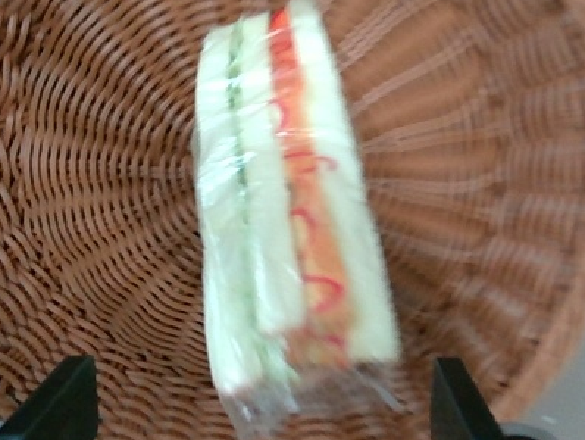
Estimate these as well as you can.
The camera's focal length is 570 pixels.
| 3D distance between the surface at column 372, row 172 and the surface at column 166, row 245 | 9.8 cm |
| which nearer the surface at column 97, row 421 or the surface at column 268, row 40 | the surface at column 97, row 421 |
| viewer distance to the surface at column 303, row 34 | 20.5 cm |
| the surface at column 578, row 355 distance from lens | 27.1 cm |
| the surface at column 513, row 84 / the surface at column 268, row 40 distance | 10.3 cm |
